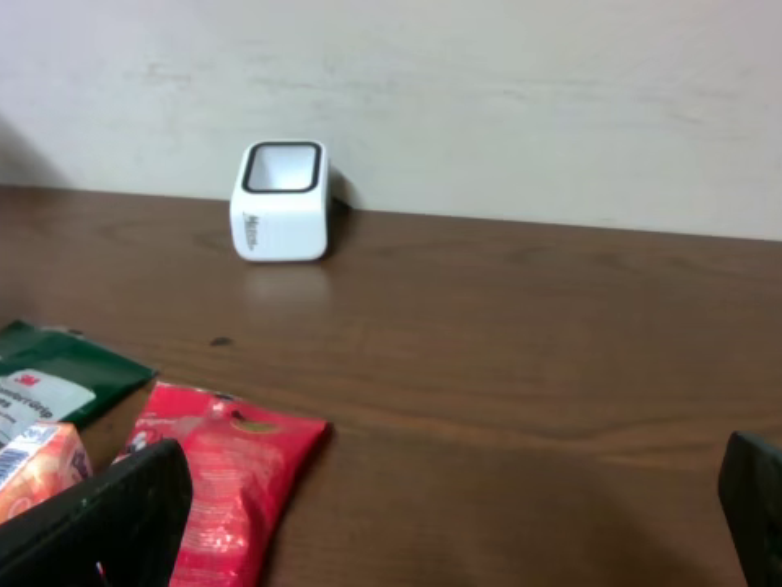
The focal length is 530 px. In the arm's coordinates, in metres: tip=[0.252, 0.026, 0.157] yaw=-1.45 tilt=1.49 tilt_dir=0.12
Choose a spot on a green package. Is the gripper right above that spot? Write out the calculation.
Green package: at (36, 375)
Going straight down, the gripper lands: below the picture
Gap right in the picture: about -0.265 m
Gap up in the picture: about 0.202 m
Picture right, in the arm's axes = (cos(yaw), sin(yaw)) = (cos(-1.45), sin(-1.45)) = (0.121, -0.993)
Picture up, in the arm's axes = (-sin(yaw), cos(yaw)) = (0.993, 0.121)
Move = gap right * picture right + gap up * picture up = -0.265 * (0.121, -0.993) + 0.202 * (0.993, 0.121) = (0.169, 0.288) m
Target = tip + move = (0.252, 0.026) + (0.169, 0.288) = (0.421, 0.314) m
Distance to move = sqrt(0.169^2 + 0.288^2) = 0.334 m
Lined up (within 0.02 m)? 0.334 >= 0.02, so no
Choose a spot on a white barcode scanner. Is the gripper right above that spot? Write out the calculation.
White barcode scanner: at (279, 201)
Going straight down, the gripper lands: below the picture
Gap right in the picture: about -0.153 m
Gap up in the picture: about 0.391 m
Picture right, in the arm's axes = (cos(yaw), sin(yaw)) = (cos(-1.45), sin(-1.45)) = (0.121, -0.993)
Picture up, in the arm's axes = (-sin(yaw), cos(yaw)) = (0.993, 0.121)
Move = gap right * picture right + gap up * picture up = -0.153 * (0.121, -0.993) + 0.391 * (0.993, 0.121) = (0.370, 0.199) m
Target = tip + move = (0.252, 0.026) + (0.370, 0.199) = (0.622, 0.225) m
Distance to move = sqrt(0.370^2 + 0.199^2) = 0.420 m
Lined up (within 0.02 m)? 0.420 >= 0.02, so no
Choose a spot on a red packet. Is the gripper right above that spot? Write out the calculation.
Red packet: at (246, 442)
Going straight down, the gripper lands: below the picture
Gap right in the picture: about -0.103 m
Gap up in the picture: about 0.132 m
Picture right, in the arm's axes = (cos(yaw), sin(yaw)) = (cos(-1.45), sin(-1.45)) = (0.121, -0.993)
Picture up, in the arm's axes = (-sin(yaw), cos(yaw)) = (0.993, 0.121)
Move = gap right * picture right + gap up * picture up = -0.103 * (0.121, -0.993) + 0.132 * (0.993, 0.121) = (0.119, 0.118) m
Target = tip + move = (0.252, 0.026) + (0.119, 0.118) = (0.371, 0.144) m
Distance to move = sqrt(0.119^2 + 0.118^2) = 0.168 m
Lined up (within 0.02 m)? 0.168 >= 0.02, so no
